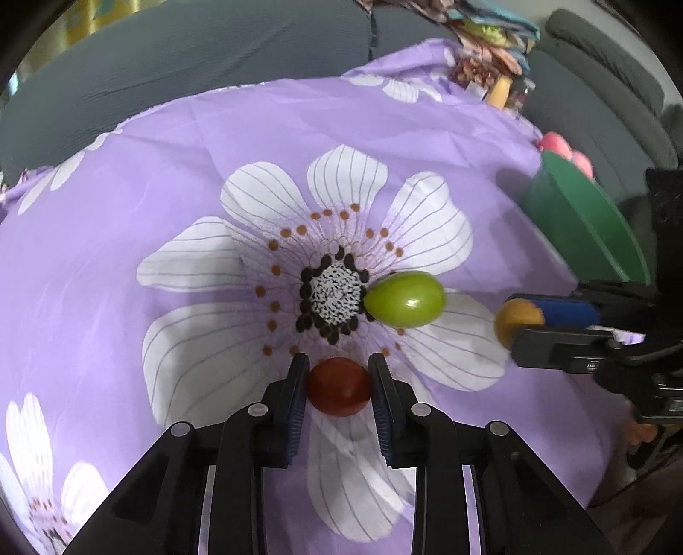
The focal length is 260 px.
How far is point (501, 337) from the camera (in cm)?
9.9
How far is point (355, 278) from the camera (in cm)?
14.9
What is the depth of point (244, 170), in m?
0.176
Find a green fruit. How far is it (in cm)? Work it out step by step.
Position in the image: (409, 299)
Edge pixels: (400, 272), (408, 327)
Apparent size = √((408 − 400)² + (327 − 272)²) = 56 px
True size ≈ 3.1 cm
Depth = focal length × true size / apparent size = 260 × 3.1 / 56 = 14.4 cm
